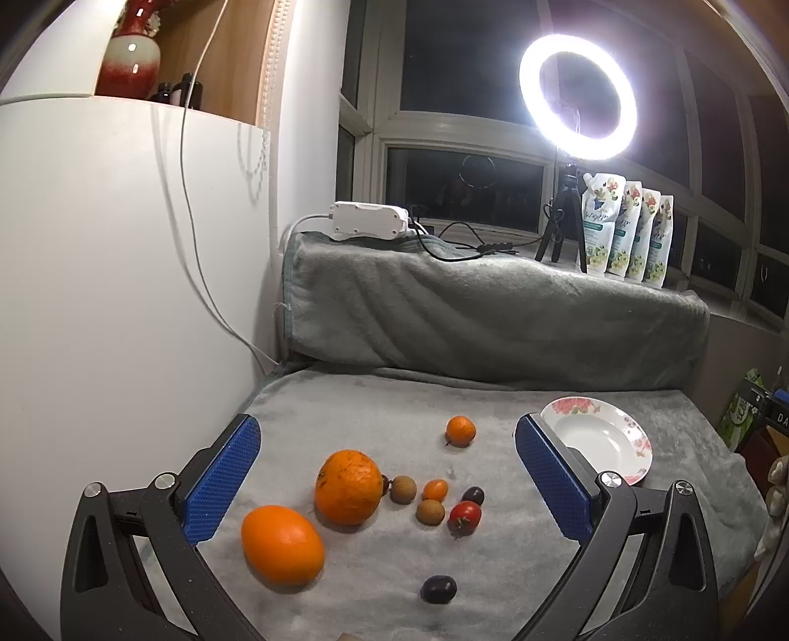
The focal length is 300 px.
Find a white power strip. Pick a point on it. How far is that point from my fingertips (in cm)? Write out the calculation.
Where the fingertips would meet: at (387, 406), depth ≈ 13.1 cm
White power strip: at (351, 219), depth ≈ 46.0 cm
Forward = object depth - fingertip depth = 46.0 - 13.1 = 32.9 cm
Right of the fingertips ≈ -5.8 cm
Down from the fingertips ≈ -20.7 cm
Distance = √(forward² + right² + down²) = √(32.9² + (-5.8)² + (-20.7)²) = 39.3 cm
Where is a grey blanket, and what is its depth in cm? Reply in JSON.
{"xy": [365, 301], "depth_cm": 45.3}
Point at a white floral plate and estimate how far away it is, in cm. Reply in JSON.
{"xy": [612, 442], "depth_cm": 31.9}
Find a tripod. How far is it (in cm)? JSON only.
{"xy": [562, 208], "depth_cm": 45.4}
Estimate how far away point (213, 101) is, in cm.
33.7
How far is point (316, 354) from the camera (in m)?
0.46
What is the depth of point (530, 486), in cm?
28.1
